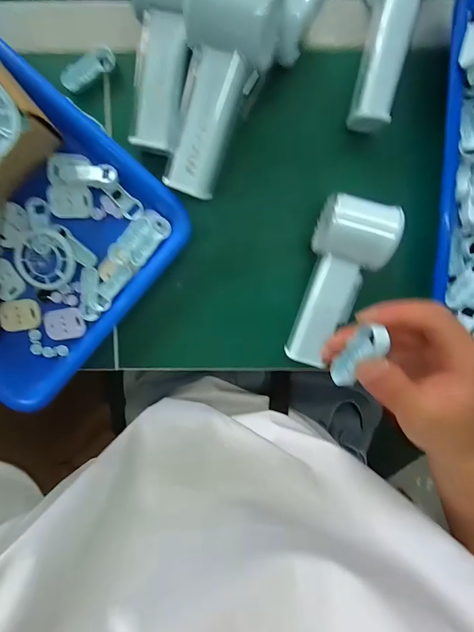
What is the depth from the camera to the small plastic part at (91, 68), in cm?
30.6
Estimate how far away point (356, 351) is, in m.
0.202
